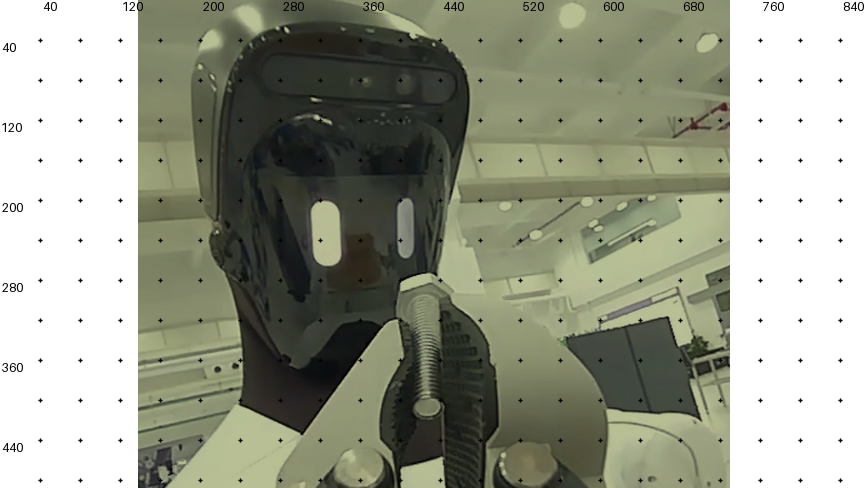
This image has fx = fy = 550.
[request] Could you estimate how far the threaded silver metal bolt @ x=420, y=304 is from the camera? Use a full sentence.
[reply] The camera's distance to the threaded silver metal bolt @ x=420, y=304 comes out to 0.126 m.
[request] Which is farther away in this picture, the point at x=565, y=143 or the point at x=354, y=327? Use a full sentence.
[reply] Measured from the camera, the farther of the point at x=565, y=143 and the point at x=354, y=327 is the point at x=565, y=143.
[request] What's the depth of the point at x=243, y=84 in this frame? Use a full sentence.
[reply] From the look of it, the point at x=243, y=84 is 0.300 m from the camera.
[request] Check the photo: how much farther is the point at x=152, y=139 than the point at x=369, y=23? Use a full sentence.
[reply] From the camera, the point at x=152, y=139 is more distant than the point at x=369, y=23 by 4.538 m.
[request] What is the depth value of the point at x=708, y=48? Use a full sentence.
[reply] The depth of the point at x=708, y=48 is 6.078 m.
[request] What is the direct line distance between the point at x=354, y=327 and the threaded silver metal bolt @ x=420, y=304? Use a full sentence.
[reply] Going straight from the point at x=354, y=327 to the threaded silver metal bolt @ x=420, y=304 covers 0.249 m.
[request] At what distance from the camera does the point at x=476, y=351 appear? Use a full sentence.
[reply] Relative to the camera, the point at x=476, y=351 sits at a depth of 0.108 m.
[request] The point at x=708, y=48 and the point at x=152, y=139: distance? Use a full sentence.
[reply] The segment joining the point at x=708, y=48 and the point at x=152, y=139 has a length of 5.590 m.
